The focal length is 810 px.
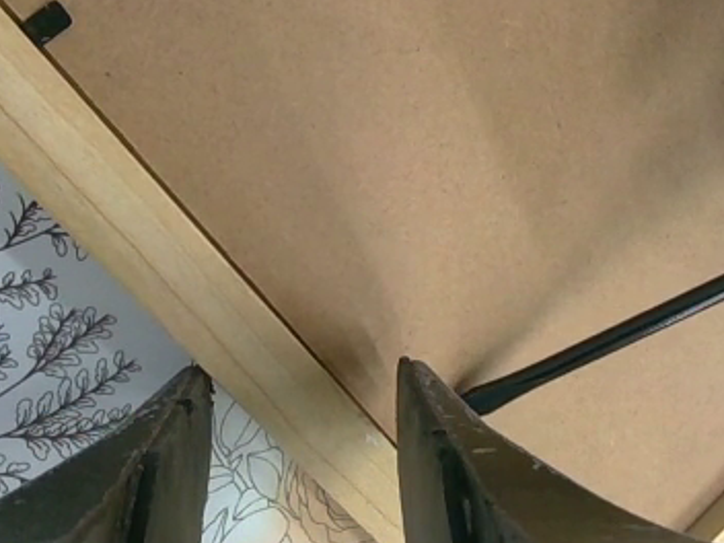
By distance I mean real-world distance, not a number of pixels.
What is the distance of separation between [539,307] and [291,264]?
2.21 inches

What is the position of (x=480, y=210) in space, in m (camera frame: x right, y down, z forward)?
(0.022, -0.012, 0.156)

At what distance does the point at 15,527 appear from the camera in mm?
73

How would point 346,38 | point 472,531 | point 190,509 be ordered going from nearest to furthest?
point 472,531 → point 190,509 → point 346,38

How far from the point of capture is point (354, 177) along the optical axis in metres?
0.144

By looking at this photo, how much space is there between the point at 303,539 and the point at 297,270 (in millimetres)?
63

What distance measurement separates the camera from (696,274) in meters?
0.184

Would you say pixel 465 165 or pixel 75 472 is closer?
pixel 75 472

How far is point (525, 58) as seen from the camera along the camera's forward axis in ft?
0.497

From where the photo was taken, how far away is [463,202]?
6.08 inches

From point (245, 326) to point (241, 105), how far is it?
0.037m

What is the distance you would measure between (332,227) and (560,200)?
49 millimetres

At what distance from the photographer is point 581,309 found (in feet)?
0.569

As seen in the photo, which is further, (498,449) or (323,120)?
(323,120)

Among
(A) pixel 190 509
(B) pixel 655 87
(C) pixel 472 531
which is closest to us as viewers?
(C) pixel 472 531

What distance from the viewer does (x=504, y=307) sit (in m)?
0.165

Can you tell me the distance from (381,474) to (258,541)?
30mm

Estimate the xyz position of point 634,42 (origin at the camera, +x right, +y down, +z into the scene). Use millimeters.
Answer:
(53, -45, 160)

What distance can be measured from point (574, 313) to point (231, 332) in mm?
76

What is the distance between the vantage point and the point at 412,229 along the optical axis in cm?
15.1

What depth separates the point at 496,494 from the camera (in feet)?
0.282

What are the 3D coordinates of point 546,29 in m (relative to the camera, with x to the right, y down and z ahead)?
(0.034, -0.045, 0.151)

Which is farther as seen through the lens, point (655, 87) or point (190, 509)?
point (655, 87)
